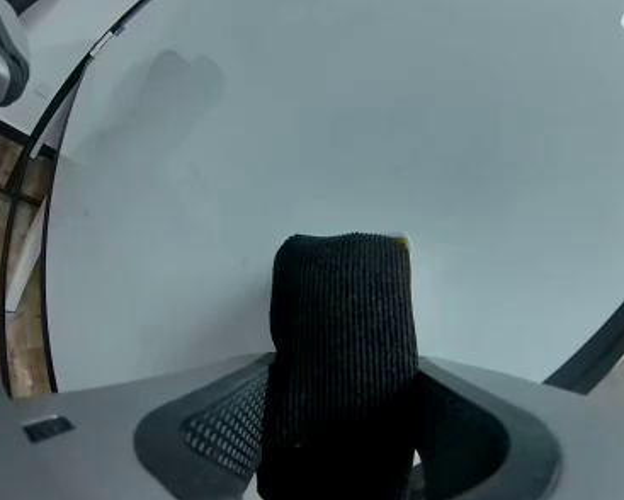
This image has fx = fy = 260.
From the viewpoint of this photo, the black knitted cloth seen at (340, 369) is 9.5 cm away.
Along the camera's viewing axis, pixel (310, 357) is 9.8 cm out.
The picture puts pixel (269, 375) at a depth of 10.2 cm.
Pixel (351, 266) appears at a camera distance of 10.2 cm.
